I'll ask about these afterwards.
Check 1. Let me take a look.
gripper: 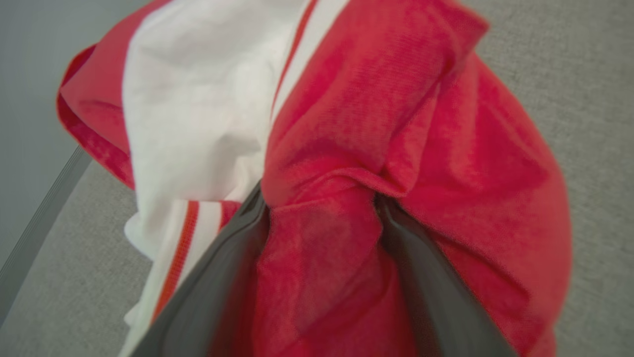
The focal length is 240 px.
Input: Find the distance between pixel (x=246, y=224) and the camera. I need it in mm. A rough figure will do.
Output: ~79 mm.
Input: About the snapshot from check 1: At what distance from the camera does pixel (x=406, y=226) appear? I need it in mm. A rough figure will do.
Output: ~79 mm.
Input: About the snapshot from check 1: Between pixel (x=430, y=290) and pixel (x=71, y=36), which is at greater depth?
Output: Pixel (x=71, y=36).
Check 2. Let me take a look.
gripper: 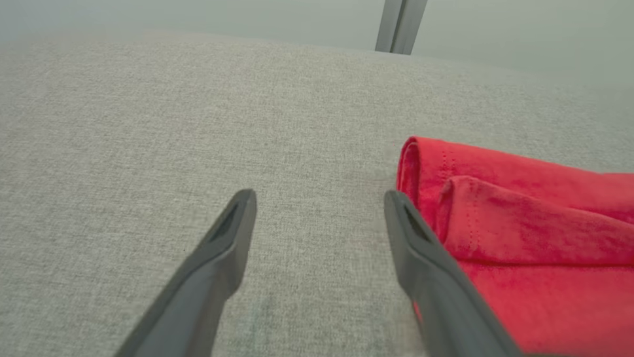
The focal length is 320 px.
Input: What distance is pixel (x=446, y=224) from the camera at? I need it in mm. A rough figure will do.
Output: ~151 mm.
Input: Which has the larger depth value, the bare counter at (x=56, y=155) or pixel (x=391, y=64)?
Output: Pixel (x=391, y=64).
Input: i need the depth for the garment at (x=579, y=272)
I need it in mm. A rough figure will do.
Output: ~152 mm.
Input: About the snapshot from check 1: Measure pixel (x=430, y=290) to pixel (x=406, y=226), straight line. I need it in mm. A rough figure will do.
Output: ~21 mm.
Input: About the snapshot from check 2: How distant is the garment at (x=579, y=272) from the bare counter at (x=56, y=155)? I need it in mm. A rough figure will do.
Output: ~298 mm.
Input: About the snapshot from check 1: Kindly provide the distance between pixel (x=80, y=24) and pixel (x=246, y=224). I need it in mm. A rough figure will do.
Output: ~570 mm.
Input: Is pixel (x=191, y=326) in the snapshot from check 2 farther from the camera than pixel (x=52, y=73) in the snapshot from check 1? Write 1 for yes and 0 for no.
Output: 0
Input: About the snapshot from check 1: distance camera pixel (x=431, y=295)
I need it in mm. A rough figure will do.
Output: ~63 mm.
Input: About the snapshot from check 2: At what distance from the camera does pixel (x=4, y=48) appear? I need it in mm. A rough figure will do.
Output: ~301 mm.
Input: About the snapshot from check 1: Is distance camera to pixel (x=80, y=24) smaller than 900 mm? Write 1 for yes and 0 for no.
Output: 1
